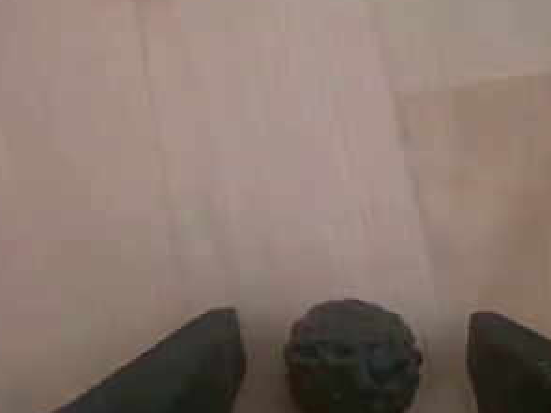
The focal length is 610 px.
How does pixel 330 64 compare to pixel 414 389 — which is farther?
pixel 330 64

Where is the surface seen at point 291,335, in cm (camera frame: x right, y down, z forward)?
(0.3, 2.3, 10.6)

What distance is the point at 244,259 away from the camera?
0.11 metres

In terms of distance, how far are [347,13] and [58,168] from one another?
65mm

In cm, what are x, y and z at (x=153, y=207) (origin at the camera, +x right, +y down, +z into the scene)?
(-2.3, 0.0, 11.4)

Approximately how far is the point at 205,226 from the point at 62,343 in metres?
0.03

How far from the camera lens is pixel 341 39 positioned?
0.12m

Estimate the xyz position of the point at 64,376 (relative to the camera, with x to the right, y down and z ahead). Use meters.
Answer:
(-0.037, 0.030, 0.106)

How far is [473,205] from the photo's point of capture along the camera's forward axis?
118mm

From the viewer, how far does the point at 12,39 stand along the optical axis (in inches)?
4.69

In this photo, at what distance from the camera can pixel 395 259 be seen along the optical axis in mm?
115

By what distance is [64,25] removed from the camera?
0.12m

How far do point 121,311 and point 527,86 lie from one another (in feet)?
0.30

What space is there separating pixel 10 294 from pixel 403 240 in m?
0.07

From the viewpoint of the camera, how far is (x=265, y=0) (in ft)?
0.41

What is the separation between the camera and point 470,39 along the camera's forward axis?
0.413ft

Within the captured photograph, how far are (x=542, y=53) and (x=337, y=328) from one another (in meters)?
0.07

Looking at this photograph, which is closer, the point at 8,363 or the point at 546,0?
the point at 8,363

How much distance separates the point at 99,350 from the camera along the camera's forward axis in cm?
10.8

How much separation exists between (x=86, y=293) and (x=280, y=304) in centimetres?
3.5

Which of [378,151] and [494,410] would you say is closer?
[494,410]
